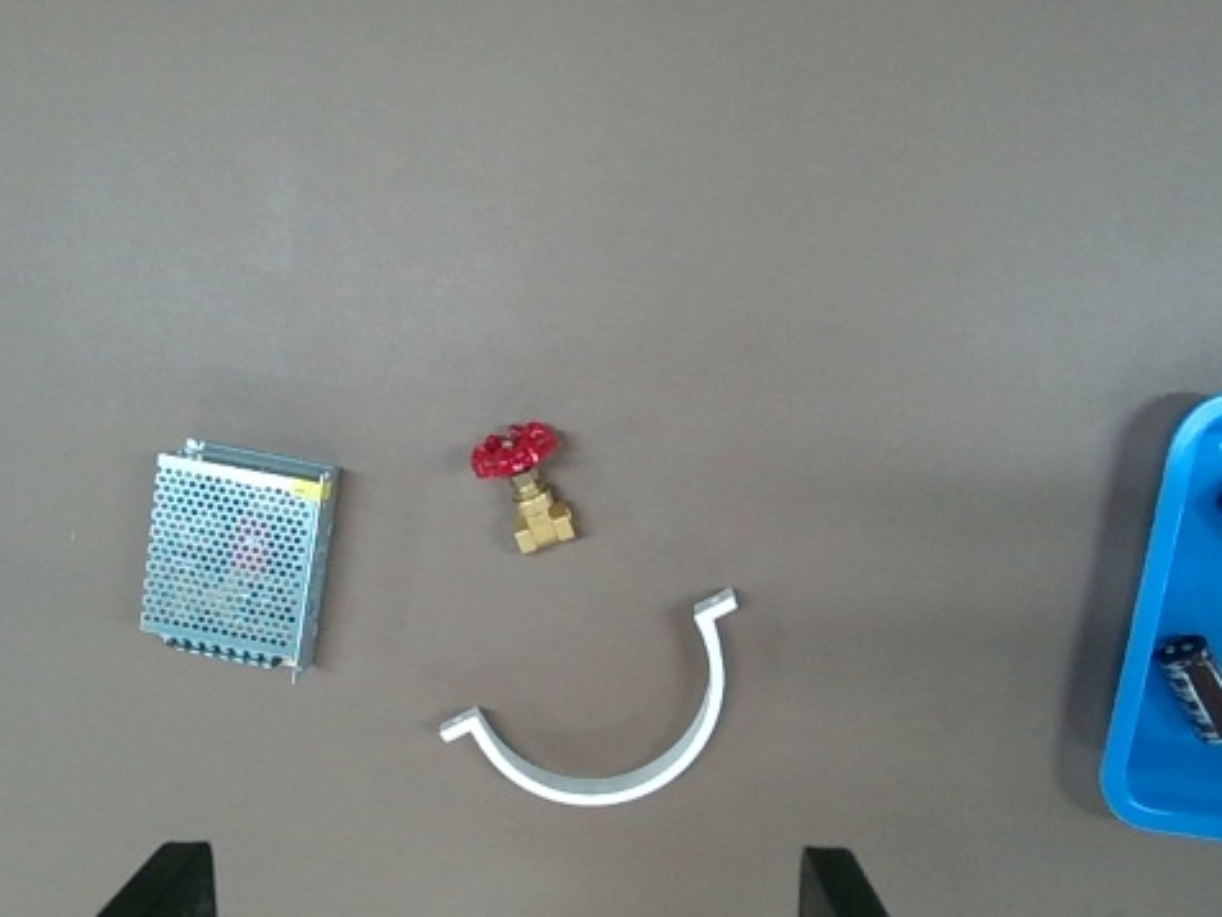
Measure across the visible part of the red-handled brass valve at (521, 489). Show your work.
True size ≈ 7.6 cm
Endpoints: (509, 426), (534, 552)
Size in the image = √((534 − 509)² + (552 − 426)²) = 128 px
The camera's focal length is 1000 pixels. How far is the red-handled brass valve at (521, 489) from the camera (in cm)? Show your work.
Distance from the camera = focal length × true size ÷ size in the image = 1000 × 7.6 ÷ 128 = 59.4 cm
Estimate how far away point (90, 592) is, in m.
0.635
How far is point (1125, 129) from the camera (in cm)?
55.9
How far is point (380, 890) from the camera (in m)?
0.657
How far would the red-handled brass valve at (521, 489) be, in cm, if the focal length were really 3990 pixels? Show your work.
Distance from the camera = focal length × true size ÷ size in the image = 3990 × 7.6 ÷ 128 = 236.9 cm
